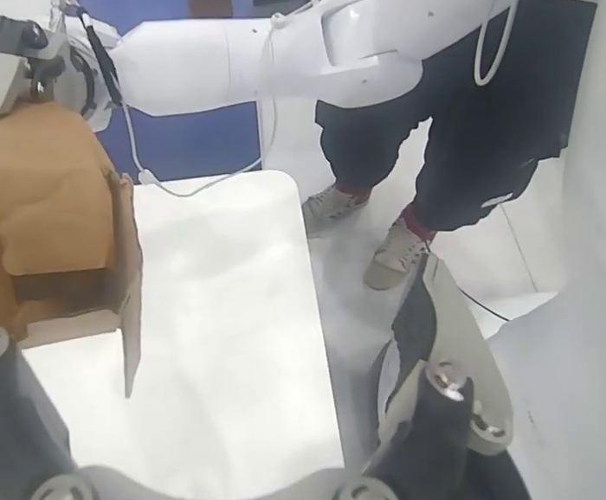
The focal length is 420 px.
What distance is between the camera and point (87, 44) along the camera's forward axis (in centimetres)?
28.6

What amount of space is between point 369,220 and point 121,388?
1109 millimetres

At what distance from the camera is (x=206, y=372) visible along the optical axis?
59.5cm

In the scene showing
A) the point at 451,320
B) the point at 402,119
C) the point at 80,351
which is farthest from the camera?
the point at 402,119

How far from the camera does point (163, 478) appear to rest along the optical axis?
525 mm

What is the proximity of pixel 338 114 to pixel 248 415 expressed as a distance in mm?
623

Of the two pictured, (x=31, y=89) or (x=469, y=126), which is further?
(x=469, y=126)

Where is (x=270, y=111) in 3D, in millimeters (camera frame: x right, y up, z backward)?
(-138, 604, -1791)

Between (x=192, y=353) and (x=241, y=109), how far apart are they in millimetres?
492

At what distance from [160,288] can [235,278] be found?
0.409 feet

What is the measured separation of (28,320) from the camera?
142 millimetres

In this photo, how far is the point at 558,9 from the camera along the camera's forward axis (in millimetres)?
517

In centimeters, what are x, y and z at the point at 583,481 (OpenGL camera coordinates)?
(18.9, -15.7, -30.9)

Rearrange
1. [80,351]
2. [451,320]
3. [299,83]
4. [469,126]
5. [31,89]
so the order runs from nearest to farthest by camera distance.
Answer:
[451,320] < [31,89] < [299,83] < [80,351] < [469,126]

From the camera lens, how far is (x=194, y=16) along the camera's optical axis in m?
0.723

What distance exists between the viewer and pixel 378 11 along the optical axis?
36.7 cm

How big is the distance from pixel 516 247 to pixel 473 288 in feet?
0.715

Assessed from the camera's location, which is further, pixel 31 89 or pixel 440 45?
pixel 440 45

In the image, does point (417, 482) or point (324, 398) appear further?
point (324, 398)

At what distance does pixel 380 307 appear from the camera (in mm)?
1381

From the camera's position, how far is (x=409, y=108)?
2.624ft

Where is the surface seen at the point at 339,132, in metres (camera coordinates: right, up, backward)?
(0.080, 0.260, -0.941)

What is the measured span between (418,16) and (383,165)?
77.8 cm
